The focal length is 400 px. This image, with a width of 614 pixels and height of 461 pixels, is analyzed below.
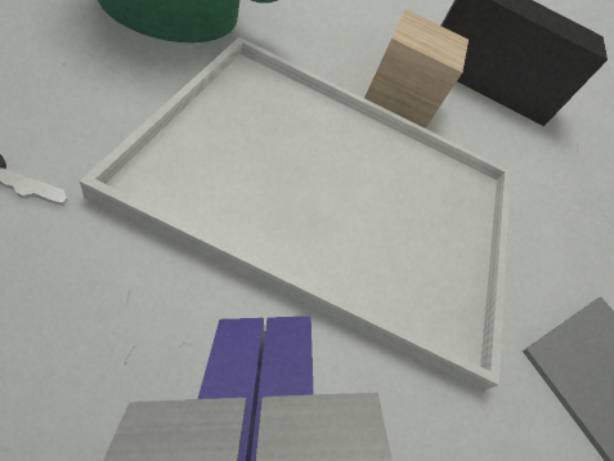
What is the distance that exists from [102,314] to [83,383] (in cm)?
2.3

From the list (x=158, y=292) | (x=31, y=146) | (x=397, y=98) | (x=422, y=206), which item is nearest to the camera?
(x=158, y=292)

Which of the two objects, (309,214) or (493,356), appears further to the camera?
(309,214)

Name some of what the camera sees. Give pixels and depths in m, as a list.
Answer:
- tile (597,383): 0.177 m
- key (17,180): 0.158 m
- block (417,68): 0.229 m

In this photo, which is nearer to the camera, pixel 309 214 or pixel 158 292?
pixel 158 292

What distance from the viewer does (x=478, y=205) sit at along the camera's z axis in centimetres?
22.5

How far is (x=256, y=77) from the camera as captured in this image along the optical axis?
0.23m

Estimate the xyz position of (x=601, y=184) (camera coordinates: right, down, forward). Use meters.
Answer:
(0.208, -0.032, 0.279)

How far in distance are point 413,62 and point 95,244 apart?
0.616ft

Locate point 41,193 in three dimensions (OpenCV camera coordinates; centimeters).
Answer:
(-10.3, -1.4, 15.8)

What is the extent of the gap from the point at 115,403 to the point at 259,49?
200 mm

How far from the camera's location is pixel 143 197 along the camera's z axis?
0.553 feet

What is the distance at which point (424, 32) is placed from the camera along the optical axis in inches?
9.33

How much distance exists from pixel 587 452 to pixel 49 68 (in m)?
0.30

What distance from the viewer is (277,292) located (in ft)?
0.54

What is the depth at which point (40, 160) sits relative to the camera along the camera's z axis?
6.65 inches

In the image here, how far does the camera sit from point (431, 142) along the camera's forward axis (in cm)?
24.1

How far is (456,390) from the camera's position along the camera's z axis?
0.16m
